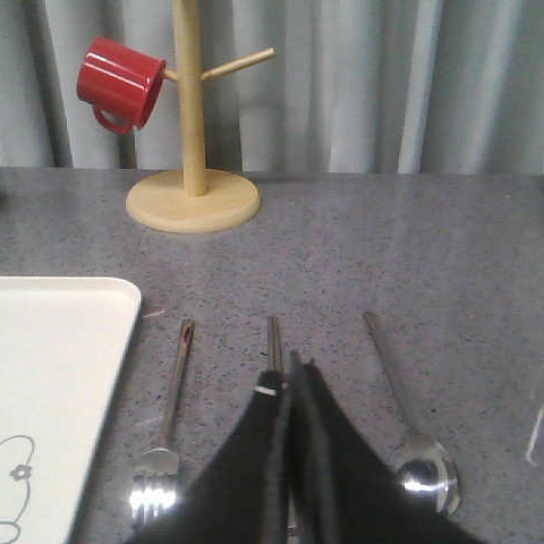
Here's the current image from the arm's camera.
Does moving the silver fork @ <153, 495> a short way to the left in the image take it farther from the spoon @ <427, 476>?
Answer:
yes
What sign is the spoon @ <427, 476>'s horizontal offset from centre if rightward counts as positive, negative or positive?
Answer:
positive
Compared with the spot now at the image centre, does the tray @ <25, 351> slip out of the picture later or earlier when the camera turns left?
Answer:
later
